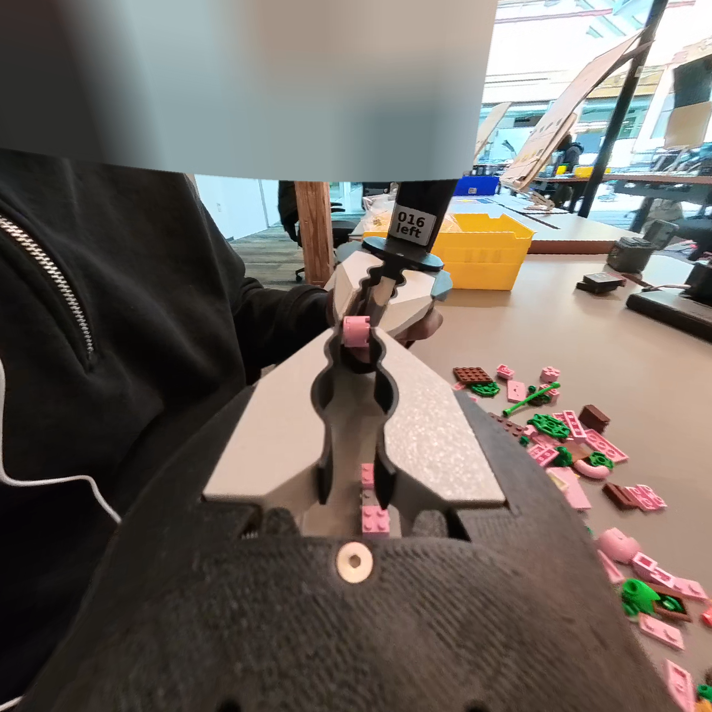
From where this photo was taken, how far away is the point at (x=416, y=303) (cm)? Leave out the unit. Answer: 18.6
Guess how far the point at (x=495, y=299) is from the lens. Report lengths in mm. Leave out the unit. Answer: 513
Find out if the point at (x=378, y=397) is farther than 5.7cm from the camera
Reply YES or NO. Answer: YES.
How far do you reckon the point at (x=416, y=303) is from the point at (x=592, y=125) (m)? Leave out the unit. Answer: 6.376
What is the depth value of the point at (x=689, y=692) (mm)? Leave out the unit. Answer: 130
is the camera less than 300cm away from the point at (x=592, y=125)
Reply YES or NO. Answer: NO.
